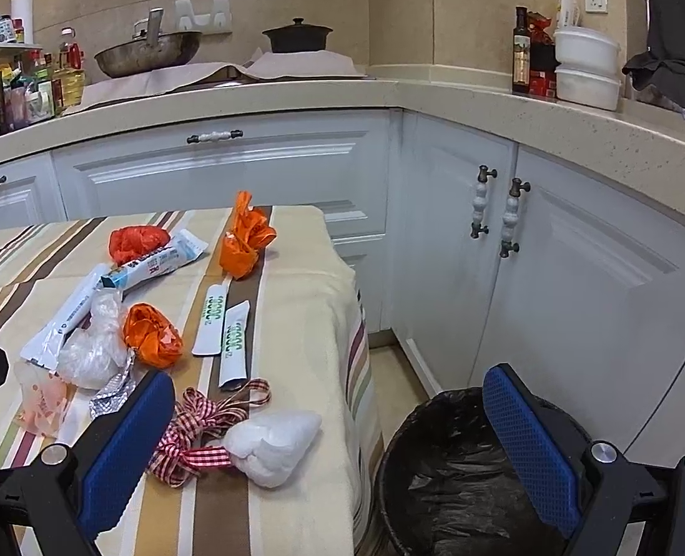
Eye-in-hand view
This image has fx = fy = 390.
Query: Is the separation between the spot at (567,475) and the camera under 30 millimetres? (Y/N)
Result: N
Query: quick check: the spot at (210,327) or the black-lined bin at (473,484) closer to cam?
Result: Looks like the spot at (210,327).
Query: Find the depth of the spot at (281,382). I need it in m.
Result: The camera is 0.252 metres from the spot at (281,382).
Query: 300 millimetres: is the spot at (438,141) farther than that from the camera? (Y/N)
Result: Y
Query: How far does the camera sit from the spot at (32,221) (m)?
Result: Looks like 0.673 metres.
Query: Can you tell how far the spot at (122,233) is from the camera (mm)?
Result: Looks like 392 millimetres.
